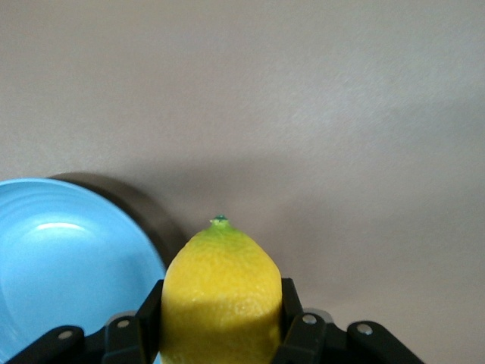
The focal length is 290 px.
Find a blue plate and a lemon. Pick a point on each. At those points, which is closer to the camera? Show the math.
Blue plate: pixel (79, 265), depth ≈ 23.0 cm
Lemon: pixel (221, 293), depth ≈ 11.5 cm
Depths: 11.5 < 23.0
Answer: lemon
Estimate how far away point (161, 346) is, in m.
0.122
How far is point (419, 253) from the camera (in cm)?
22.2
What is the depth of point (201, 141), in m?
0.221
